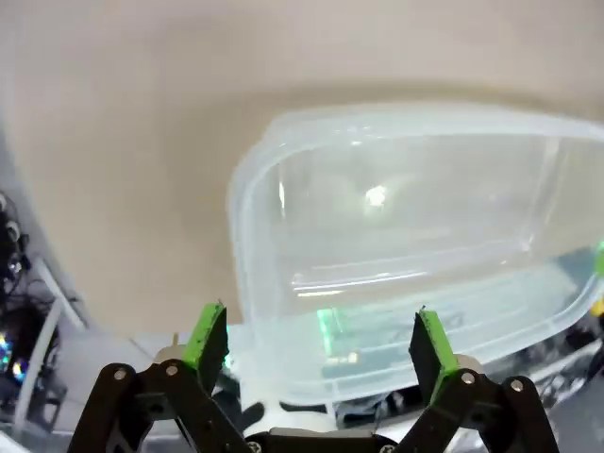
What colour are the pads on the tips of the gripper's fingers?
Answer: Bright green
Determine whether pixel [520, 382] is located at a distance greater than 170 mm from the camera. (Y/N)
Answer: N
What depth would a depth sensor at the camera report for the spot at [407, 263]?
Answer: 314 mm
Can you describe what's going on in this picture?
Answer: A robot gripper with two dark fingers is near a clear plastic container on a pale tan surface. The container looks empty, and light is reflecting off it. Blurry cables and other equipment can be seen around the edges of the view.
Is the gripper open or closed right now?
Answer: It's open
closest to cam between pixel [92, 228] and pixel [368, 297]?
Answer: Pixel [92, 228]
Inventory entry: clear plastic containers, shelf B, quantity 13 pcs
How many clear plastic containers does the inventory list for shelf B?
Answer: 13 pcs
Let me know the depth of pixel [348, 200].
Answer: 266 mm
